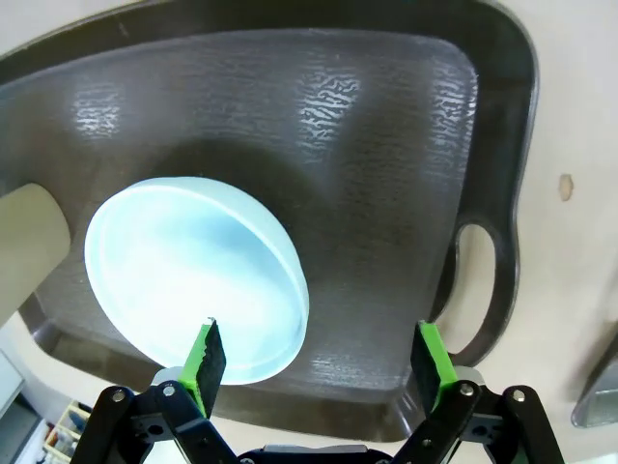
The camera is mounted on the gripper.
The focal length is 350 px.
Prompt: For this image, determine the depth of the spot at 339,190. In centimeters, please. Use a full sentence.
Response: The estimated depth of the spot at 339,190 from the camera is 17.1cm.

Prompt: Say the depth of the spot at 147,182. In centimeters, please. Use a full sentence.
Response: The range from the camera to the spot at 147,182 is 12.7cm.

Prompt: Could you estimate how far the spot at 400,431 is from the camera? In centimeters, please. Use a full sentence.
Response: From the viewpoint of this photo, the spot at 400,431 is 23.7cm away.

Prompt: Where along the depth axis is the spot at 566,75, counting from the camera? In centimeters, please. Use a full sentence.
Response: The distance from the camera to the spot at 566,75 is 12.3cm.

